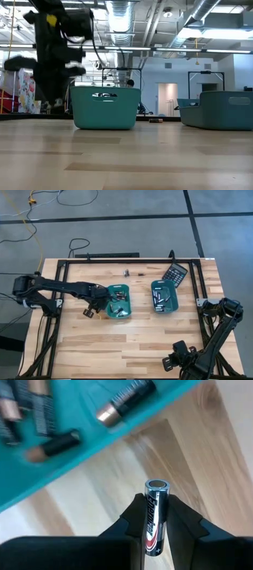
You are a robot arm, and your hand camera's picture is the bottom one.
From the fingertips, the distance to the battery @ [156, 517] comes to 1.5 cm.
